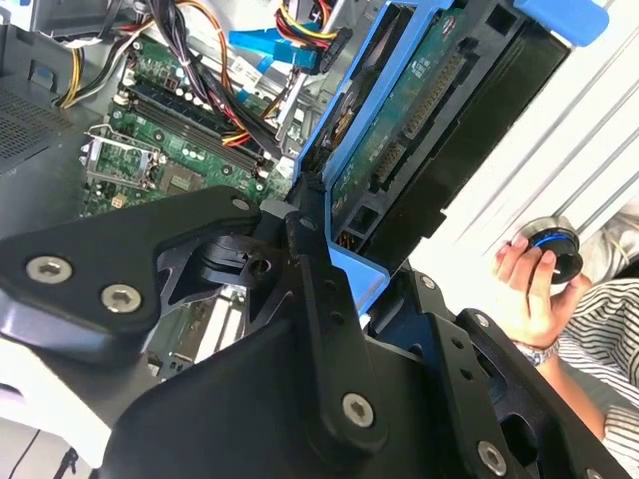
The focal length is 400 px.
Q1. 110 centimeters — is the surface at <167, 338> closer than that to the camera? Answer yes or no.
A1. Yes

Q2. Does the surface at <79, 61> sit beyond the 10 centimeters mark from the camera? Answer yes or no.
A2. Yes

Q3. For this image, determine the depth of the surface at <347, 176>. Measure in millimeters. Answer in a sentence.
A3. From the lens, the surface at <347, 176> is about 140 millimeters away.

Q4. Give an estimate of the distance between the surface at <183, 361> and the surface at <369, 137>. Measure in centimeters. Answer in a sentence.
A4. The vector from the surface at <183, 361> to the surface at <369, 137> has a length of 36.1 centimeters.

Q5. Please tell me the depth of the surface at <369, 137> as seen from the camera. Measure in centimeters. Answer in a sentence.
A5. The surface at <369, 137> sits 13.2 centimeters from the camera.

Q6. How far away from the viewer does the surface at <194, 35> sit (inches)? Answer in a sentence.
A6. The surface at <194, 35> appears at a camera distance of 14.3 inches.

